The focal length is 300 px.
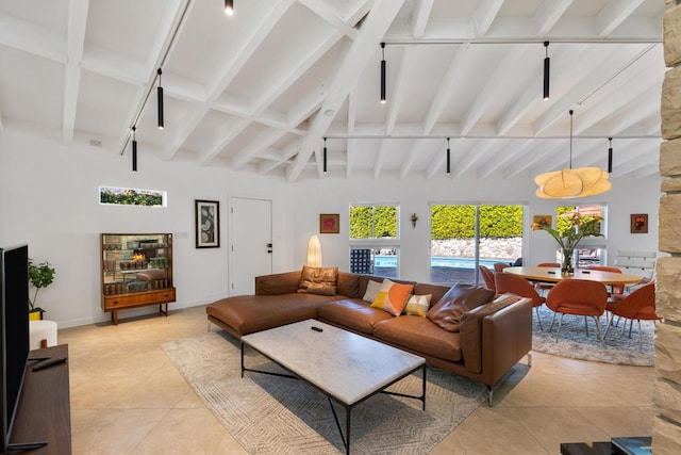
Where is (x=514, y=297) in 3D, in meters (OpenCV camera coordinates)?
(1.66, 0.67, 2.85)

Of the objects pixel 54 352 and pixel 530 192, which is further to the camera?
pixel 530 192

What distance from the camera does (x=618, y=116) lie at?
468 cm

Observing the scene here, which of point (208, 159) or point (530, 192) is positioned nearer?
point (208, 159)

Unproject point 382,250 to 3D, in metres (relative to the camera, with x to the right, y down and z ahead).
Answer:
(0.97, 0.54, 6.89)

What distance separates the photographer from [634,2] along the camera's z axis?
2375 mm

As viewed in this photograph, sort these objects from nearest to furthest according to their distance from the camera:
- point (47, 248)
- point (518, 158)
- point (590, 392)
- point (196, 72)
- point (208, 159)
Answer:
point (590, 392) → point (196, 72) → point (47, 248) → point (208, 159) → point (518, 158)

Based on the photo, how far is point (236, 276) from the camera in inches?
230

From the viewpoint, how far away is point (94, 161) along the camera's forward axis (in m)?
4.31

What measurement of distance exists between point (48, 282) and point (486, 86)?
5886 millimetres

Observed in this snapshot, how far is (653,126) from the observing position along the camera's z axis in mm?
4758

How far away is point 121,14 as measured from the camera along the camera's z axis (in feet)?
7.82

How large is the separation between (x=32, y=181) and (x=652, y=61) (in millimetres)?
7582

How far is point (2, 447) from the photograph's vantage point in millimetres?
1023

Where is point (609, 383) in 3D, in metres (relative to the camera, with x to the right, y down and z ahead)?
(2.40, 1.39, 2.67)

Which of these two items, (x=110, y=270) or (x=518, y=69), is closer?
(x=518, y=69)

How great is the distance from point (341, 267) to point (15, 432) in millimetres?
5733

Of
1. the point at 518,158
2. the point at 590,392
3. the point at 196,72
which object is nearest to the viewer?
the point at 590,392

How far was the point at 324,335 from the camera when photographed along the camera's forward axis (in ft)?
9.09

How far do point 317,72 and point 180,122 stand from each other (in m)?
2.07

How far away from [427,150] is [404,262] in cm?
249

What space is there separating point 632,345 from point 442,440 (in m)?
3.09

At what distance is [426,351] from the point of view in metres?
2.66
